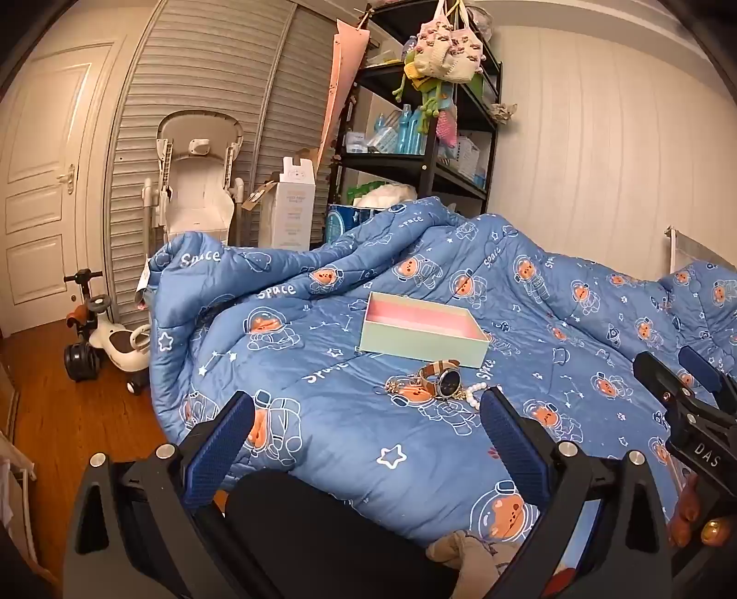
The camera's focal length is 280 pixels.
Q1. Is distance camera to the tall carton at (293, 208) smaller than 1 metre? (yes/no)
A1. Yes.

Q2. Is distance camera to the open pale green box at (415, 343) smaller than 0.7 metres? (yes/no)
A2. Yes.

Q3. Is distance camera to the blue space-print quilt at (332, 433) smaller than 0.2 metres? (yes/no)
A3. No.

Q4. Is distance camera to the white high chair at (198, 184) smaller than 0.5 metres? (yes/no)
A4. No.

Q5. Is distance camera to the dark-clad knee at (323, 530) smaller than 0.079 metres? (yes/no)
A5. No.

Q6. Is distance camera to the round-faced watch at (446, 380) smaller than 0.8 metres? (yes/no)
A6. Yes.

